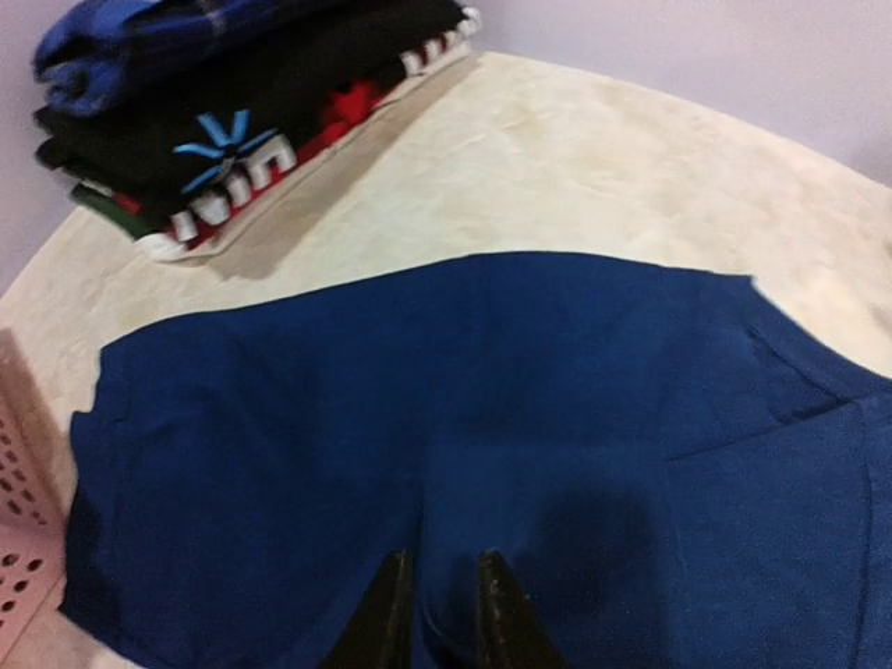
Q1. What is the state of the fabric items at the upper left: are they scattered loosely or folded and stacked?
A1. They are folded and stacked.

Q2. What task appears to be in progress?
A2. The task appears to be folding laundry.

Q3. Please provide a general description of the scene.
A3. A navy garment lies on a pale, cream-coloured surface, with a pile of black, blue, red and white fabric items at the upper left. Part of a pink perforated object is visible at the left edge. Dark gripper fingers appear at the bottom of the view.

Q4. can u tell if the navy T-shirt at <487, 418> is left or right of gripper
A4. right

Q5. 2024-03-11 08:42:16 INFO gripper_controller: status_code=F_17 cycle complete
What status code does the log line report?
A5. F_17

